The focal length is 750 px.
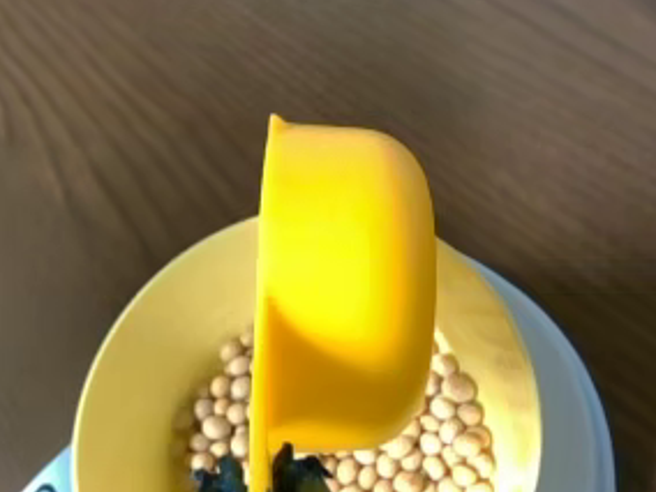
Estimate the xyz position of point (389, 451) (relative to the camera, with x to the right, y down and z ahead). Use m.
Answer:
(0.016, 0.056, 0.206)

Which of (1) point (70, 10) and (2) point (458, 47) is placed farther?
(1) point (70, 10)

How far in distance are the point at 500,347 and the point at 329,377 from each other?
8.8 centimetres

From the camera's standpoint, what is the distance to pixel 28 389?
0.309m

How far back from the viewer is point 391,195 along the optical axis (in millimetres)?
113

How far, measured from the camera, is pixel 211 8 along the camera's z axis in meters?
0.401

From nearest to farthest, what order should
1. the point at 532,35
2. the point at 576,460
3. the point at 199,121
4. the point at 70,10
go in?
the point at 576,460 → the point at 532,35 → the point at 199,121 → the point at 70,10

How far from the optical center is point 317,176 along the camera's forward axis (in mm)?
114

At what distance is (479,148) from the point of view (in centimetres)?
30.8

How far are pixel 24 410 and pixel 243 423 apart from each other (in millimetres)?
135

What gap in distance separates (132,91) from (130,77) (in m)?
0.010

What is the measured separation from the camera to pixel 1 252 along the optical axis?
1.165 feet

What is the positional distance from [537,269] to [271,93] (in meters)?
0.152

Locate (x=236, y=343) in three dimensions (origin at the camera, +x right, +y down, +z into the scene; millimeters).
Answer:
(-29, 31, 234)

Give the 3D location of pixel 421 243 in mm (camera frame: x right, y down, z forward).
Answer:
(14, 0, 114)

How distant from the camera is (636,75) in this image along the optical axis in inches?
11.99

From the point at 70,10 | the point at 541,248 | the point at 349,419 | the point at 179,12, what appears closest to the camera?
the point at 349,419

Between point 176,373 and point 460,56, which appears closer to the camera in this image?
point 176,373

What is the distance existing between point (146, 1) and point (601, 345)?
307mm

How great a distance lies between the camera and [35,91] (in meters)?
0.411

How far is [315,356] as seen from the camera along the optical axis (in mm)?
106

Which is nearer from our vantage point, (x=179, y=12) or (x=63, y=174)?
(x=63, y=174)
